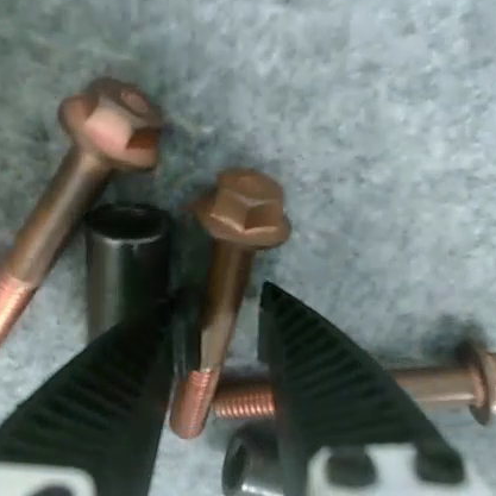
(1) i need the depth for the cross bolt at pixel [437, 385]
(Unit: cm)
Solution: It's about 13.2 centimetres away.
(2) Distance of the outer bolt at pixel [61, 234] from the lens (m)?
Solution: Looks like 0.111 metres.
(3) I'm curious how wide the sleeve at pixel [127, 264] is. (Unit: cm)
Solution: Something like 1.7 centimetres.
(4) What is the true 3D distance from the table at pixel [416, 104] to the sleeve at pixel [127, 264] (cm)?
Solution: Around 6.8 centimetres, point to point.
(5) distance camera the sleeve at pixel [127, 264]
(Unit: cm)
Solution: 10.7 centimetres, roughly.
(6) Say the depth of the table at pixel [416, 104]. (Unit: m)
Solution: It's 0.112 metres away.
